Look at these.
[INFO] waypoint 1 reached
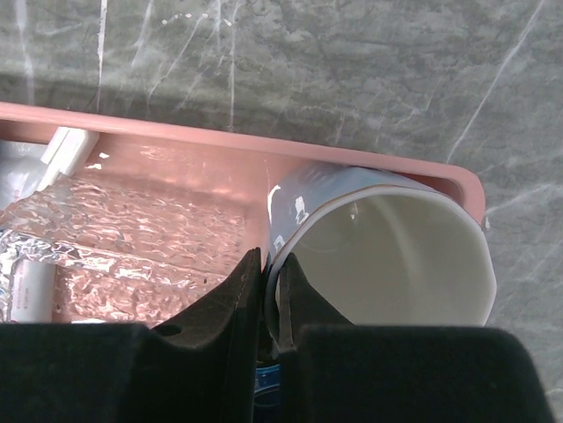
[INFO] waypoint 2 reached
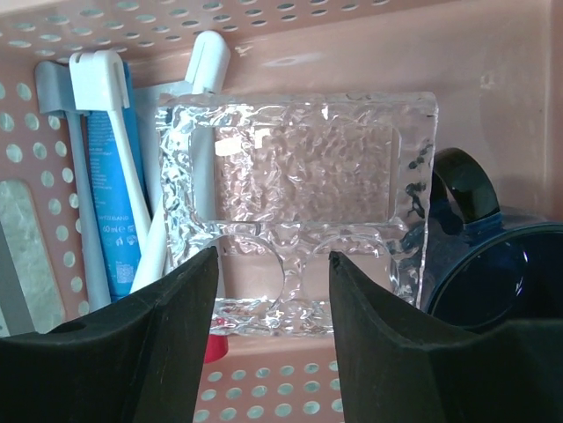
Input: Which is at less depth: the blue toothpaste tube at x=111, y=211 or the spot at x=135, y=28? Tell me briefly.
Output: The spot at x=135, y=28, by the look of it.
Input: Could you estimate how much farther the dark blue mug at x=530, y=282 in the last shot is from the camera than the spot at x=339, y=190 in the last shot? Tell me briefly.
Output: Around 2.8 inches, I think.
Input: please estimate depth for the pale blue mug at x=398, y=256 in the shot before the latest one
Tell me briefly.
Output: Its depth is about 7.0 inches.
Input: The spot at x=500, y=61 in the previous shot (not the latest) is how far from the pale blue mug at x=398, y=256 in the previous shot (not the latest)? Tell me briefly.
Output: Around 5.8 inches, point to point.
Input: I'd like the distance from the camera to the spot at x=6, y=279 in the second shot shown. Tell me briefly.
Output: Around 6.7 inches.
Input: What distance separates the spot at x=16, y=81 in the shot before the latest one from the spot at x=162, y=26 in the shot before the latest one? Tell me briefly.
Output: 3.3 inches or so.
